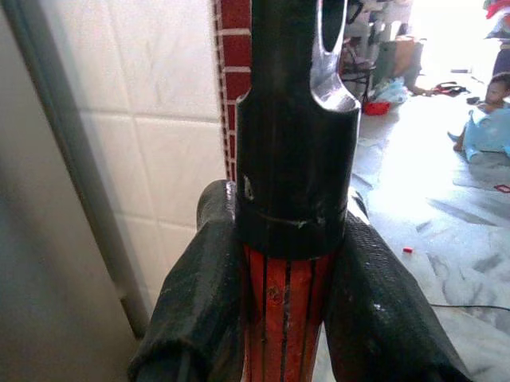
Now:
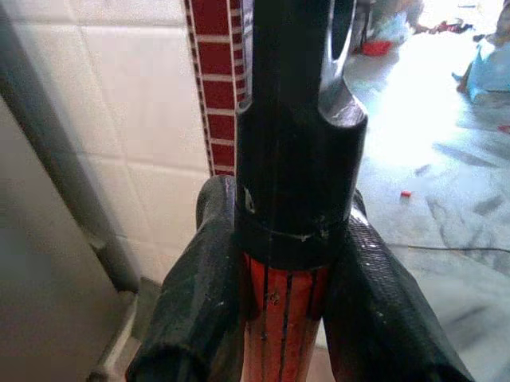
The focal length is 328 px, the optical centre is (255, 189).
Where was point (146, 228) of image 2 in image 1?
hidden
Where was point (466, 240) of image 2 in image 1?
[468, 298]
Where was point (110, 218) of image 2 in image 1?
[135, 270]
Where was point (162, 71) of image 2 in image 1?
[198, 153]
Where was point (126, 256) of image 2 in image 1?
[145, 306]
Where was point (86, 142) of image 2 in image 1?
[124, 204]
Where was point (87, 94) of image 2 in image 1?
[131, 166]
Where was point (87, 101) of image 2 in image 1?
[130, 172]
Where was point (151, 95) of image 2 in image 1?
[186, 170]
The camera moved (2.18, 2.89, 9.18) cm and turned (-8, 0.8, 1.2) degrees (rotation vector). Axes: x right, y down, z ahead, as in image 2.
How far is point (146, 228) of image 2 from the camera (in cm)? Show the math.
Match in image 1: hidden, so can't triangulate
Estimated depth ≈ 74.4 cm
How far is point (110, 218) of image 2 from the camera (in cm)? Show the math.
Match in image 1: (135, 270)
Lens distortion: small
Corrected for the turn = (135, 270) rotated by (8, -0.8, -1.2) degrees = (134, 225)
Parallax in x = 134 - 110 = 24 px
Pixels from centre = 134 - 255 = -121 px
Depth = (focal length × move right - pixels from centre × move ahead) / parallax = (328 × 2.18 - (-121) × 9.18) / 24 = (715.04 - (-1110.78)) / 24 = 1825.82 / 24 = 76.1 cm
